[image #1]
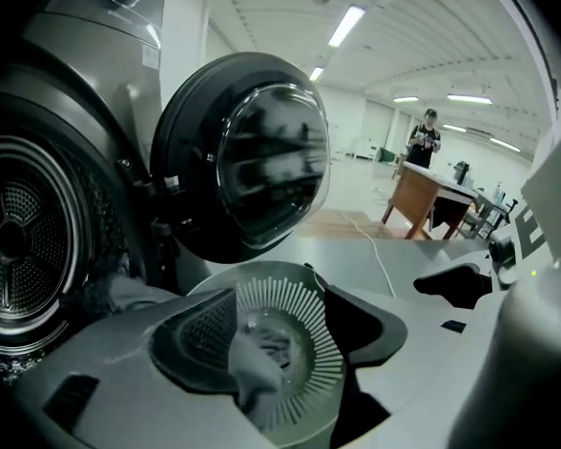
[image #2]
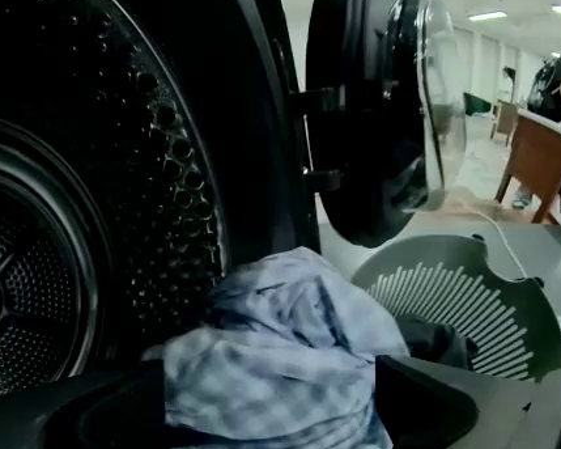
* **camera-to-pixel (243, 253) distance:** 0.206 m
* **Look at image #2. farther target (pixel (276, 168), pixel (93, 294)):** Pixel (93, 294)
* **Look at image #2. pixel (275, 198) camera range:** 0.163 m
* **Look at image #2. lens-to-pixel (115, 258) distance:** 0.367 m
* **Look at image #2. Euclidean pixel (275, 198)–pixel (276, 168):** 0.025 m
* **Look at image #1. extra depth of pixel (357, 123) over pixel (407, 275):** 3.769 m
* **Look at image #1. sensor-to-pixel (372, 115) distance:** 4.141 m
